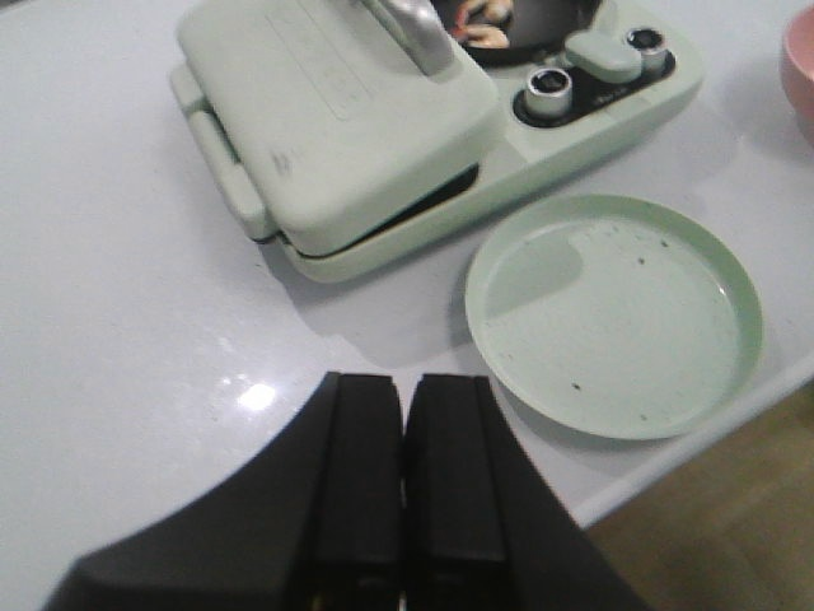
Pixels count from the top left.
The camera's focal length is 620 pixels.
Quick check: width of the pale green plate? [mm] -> Best guess: 183 mm.
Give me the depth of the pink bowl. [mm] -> Approximately 458 mm.
